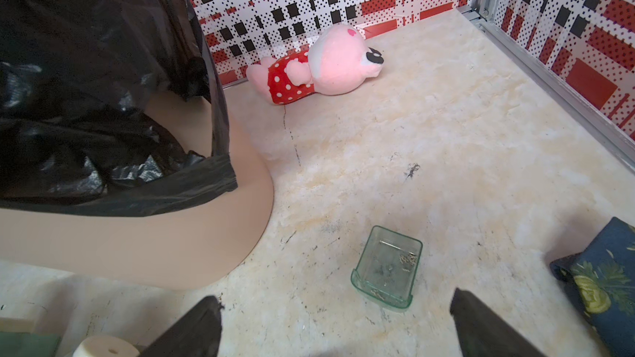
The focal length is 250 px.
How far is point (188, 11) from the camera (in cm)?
18.0
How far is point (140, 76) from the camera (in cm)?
13.0
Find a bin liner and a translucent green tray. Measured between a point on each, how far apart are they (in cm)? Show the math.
Bin liner: at (91, 33), depth ≈ 11.0 cm
Translucent green tray: at (384, 272), depth ≈ 25.7 cm
Offset across the image ≈ 22.4 cm
Depth offset = 25.7 - 11.0 = 14.7 cm
Total distance = √(offset across the image² + depth offset²) = √(22.4² + 14.7²) = 26.8 cm
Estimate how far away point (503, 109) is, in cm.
33.7
